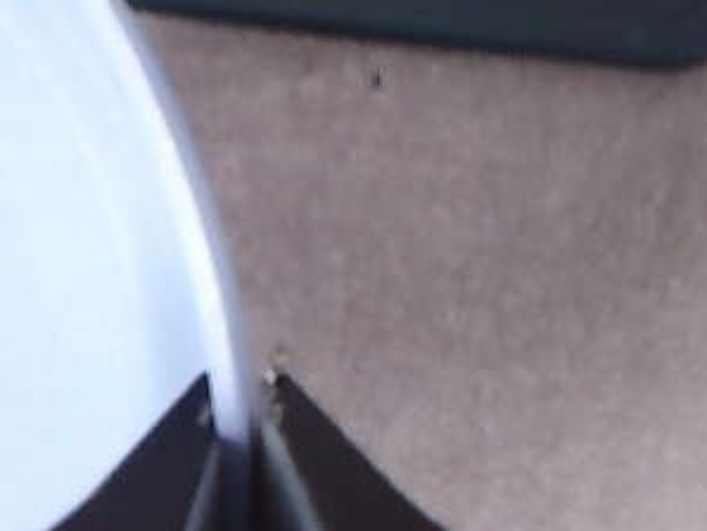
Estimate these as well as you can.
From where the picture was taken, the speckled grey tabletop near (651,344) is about 0.319 m away.
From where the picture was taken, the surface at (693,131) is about 0.329 m away.
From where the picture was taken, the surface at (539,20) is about 0.341 m away.
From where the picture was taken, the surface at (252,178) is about 0.355 m away.
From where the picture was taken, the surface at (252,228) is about 0.351 m away.
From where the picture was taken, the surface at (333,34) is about 0.358 m away.
